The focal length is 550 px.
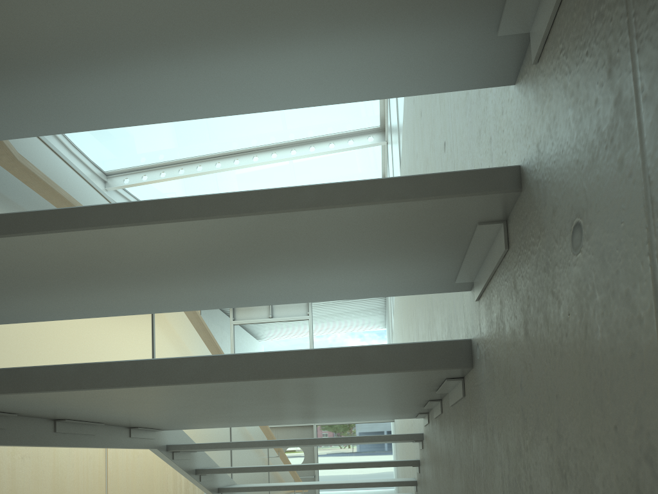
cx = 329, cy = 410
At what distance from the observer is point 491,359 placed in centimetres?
105

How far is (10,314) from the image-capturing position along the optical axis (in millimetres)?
1285

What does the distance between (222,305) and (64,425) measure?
1284 millimetres

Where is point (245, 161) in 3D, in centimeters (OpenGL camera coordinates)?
(-130, 388, -851)

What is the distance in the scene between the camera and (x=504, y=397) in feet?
3.14

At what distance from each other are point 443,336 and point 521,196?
42.9 inches

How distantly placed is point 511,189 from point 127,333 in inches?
97.4

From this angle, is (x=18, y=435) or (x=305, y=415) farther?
(x=305, y=415)

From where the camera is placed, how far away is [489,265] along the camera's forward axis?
100cm

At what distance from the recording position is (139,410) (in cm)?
192

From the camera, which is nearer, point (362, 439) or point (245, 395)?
point (245, 395)

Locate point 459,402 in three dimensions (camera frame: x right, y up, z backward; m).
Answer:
(0.37, 0.02, -1.55)

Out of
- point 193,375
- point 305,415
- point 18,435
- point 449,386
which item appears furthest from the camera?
point 305,415

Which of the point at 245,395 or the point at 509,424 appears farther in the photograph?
the point at 245,395

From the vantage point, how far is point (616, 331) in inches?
19.3

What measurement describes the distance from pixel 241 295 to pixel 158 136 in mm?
7924

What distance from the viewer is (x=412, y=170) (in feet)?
9.60

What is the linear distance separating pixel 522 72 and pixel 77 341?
215 centimetres

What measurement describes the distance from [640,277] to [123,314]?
1173mm

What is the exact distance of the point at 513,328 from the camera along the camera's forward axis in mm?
867

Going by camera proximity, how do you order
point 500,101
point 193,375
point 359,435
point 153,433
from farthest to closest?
point 359,435
point 153,433
point 193,375
point 500,101

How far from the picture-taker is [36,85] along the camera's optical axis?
2.45 feet

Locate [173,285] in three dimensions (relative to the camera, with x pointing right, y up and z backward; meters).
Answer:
(-0.32, 0.26, -1.12)
